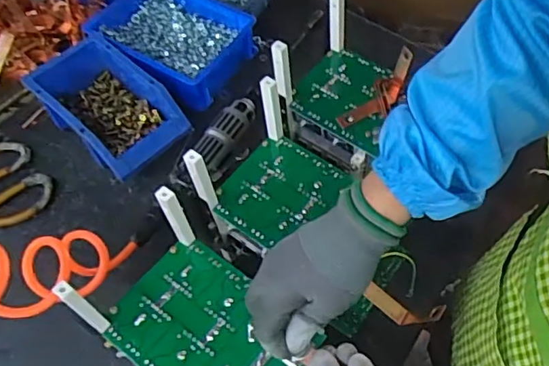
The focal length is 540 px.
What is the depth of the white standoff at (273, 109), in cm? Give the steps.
Edge pixels: (266, 76), (277, 141)
True size ~ 6.6 cm
Size in pixels = sqrt((277 - 266)**2 + (141 - 76)**2) = 66 px
Depth = focal length * true size / size in pixels = 540 * 6.6 / 66 = 54.0 cm
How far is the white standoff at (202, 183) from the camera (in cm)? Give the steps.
Edge pixels: (189, 150), (213, 209)
True size ~ 5.7 cm
Size in pixels = sqrt((213 - 189)**2 + (209 - 150)**2) = 64 px
Depth = focal length * true size / size in pixels = 540 * 5.7 / 64 = 48.1 cm
